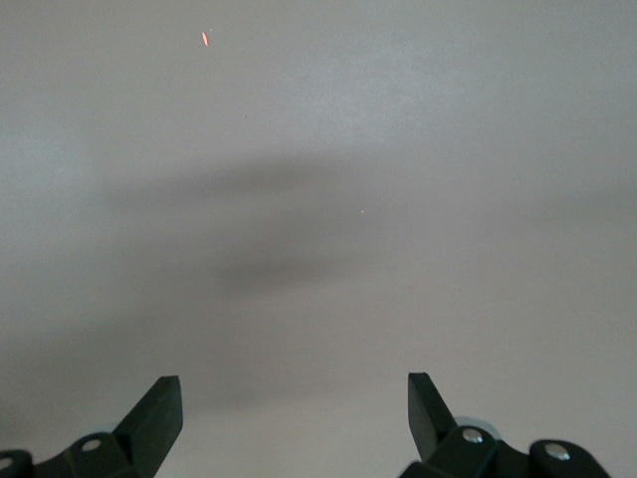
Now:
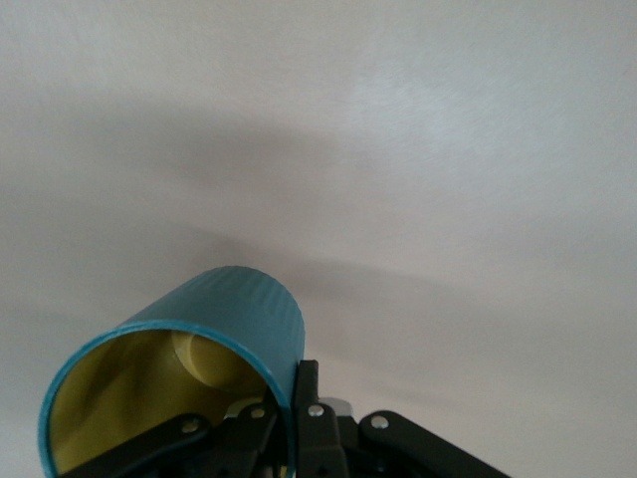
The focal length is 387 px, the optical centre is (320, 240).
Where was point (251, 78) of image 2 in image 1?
[44, 212]
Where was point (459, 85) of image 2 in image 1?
[154, 169]
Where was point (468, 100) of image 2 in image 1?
[163, 174]
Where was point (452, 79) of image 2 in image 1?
[148, 167]
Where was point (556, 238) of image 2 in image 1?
[261, 227]
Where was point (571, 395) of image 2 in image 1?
[334, 317]
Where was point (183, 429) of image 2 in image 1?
on the gripper
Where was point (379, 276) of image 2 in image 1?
[173, 291]
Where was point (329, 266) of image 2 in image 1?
[142, 296]
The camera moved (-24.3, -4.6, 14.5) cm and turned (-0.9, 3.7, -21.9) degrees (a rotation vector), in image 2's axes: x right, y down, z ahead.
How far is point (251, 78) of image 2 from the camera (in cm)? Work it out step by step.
Match in image 1: (44, 212)
Lens distortion: small
Corrected for the turn = (44, 212) rotated by (0.9, -3.7, 21.9) degrees = (38, 93)
Parallax in x = 38 - 251 = -213 px
Pixels from centre = 38 - 320 = -282 px
Depth = (focal length * move right - pixels from centre * move ahead) / parallax = (387 * (-24.3) - (-282) * 14.5) / (-213) = (-9404.1 - (-4089)) / (-213) = -5315.1 / (-213) = 25.0 cm
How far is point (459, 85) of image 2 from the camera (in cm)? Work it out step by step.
Match in image 1: (154, 169)
Lens distortion: small
Corrected for the turn = (154, 169) rotated by (0.9, -3.7, 21.9) degrees = (165, 97)
Parallax in x = 165 - 459 = -294 px
Pixels from centre = 165 - 320 = -155 px
Depth = (focal length * move right - pixels from centre * move ahead) / parallax = (387 * (-24.3) - (-155) * 14.5) / (-294) = (-9404.1 - (-2247.5)) / (-294) = -7156.6 / (-294) = 24.3 cm
